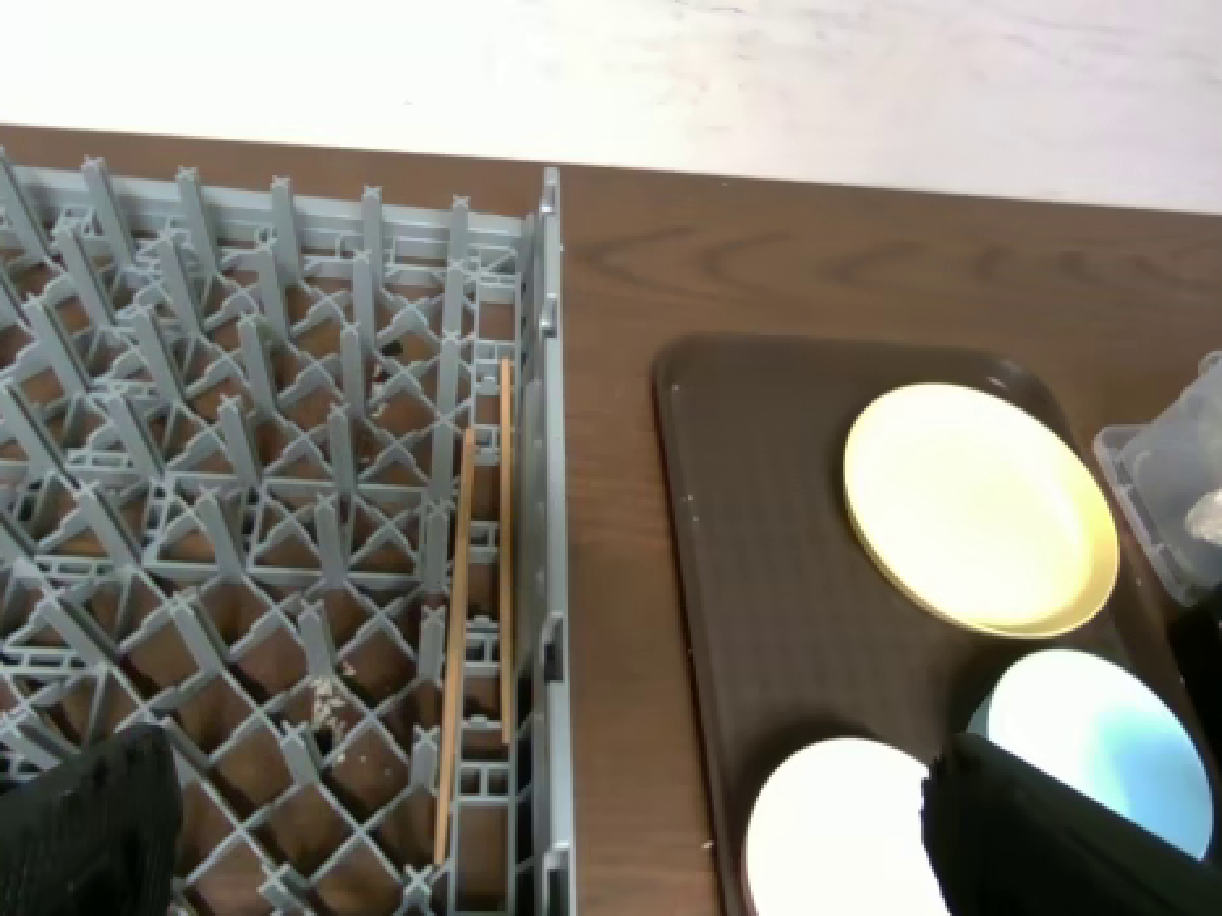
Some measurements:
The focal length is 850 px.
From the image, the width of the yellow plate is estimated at 182 mm.
